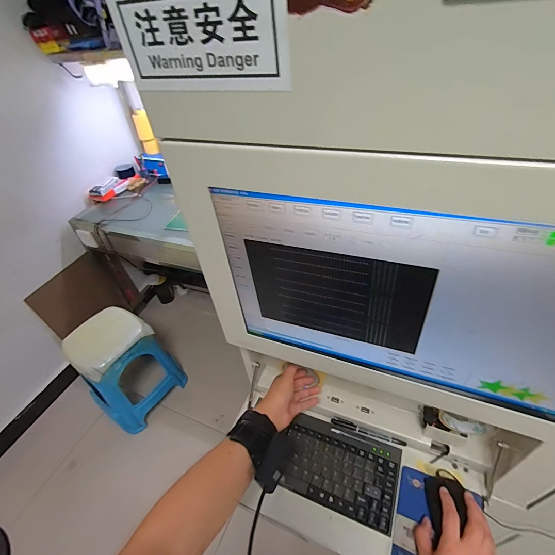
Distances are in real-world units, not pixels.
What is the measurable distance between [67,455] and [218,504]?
1492 millimetres

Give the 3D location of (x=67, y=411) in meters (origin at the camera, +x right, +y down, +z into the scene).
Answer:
(-1.070, 0.686, 1.637)

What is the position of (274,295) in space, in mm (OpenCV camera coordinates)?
(-5, 24, 439)

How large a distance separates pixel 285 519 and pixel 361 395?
25.3 centimetres

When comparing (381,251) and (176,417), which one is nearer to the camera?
(381,251)

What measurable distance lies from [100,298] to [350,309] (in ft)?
6.11

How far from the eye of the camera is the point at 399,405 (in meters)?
0.61

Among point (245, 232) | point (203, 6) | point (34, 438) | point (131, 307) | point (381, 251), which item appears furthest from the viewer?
point (131, 307)

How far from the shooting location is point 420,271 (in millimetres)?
316

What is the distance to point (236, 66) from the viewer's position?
0.807ft

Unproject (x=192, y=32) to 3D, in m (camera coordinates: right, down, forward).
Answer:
(-0.064, -0.185, 0.242)

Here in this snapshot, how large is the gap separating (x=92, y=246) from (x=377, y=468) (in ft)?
5.56

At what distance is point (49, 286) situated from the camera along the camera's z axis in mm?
1680

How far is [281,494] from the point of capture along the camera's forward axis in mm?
561

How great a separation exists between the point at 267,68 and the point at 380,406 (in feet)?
1.97

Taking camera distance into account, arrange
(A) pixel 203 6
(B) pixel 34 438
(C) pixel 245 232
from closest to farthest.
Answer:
(A) pixel 203 6, (C) pixel 245 232, (B) pixel 34 438

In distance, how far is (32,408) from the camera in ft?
5.41

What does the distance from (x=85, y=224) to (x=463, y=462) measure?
1.79 meters

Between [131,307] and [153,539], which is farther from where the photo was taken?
[131,307]

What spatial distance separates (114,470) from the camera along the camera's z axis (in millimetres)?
1547

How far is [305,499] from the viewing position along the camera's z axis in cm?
55.2

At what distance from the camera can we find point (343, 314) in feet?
1.33

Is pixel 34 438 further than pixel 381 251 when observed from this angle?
Yes
